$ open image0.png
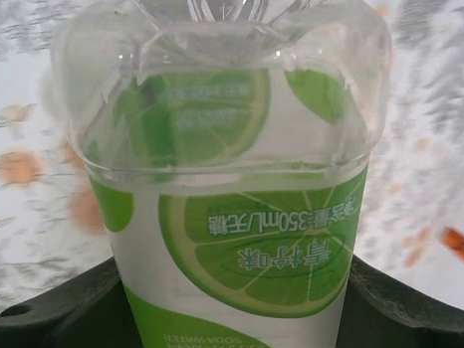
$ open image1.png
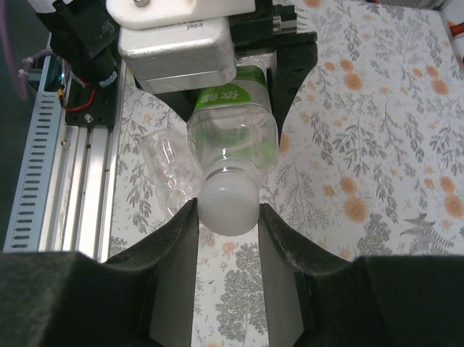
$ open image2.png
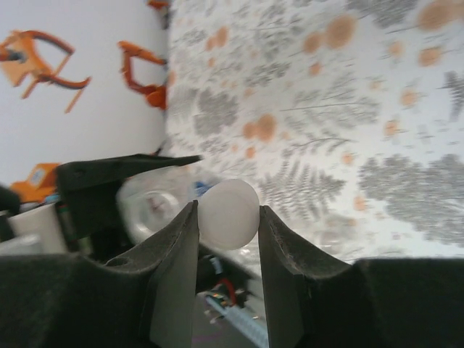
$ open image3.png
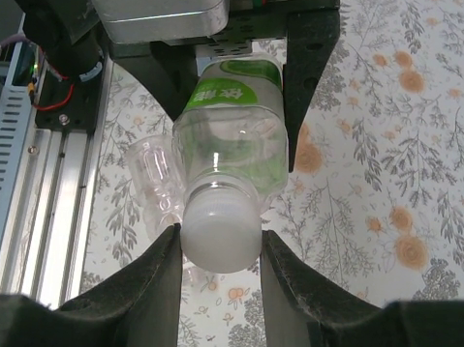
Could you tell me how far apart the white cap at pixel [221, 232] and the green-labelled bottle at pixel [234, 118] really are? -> about 6.2cm
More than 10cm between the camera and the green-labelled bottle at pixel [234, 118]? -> yep
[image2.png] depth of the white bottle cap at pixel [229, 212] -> about 14.0cm
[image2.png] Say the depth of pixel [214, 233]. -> about 14.1cm
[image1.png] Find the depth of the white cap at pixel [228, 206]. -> about 13.9cm
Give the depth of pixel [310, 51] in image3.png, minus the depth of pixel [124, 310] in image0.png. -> 8.1cm
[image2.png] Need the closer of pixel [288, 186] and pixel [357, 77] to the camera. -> pixel [357, 77]
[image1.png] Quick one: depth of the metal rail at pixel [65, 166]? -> about 41.5cm
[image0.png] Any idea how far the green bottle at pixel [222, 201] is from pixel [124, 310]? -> about 4.4cm
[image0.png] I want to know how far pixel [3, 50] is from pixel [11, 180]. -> about 6.7cm
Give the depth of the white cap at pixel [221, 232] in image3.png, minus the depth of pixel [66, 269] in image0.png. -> -11.2cm
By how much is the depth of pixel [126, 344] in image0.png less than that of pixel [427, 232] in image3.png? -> 37.6cm
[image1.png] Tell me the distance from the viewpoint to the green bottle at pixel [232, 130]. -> about 17.5cm
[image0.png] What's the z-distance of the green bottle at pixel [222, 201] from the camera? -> about 6.8cm
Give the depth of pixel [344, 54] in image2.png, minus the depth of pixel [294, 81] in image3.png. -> 15.7cm
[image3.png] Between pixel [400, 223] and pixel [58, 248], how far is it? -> about 40.4cm
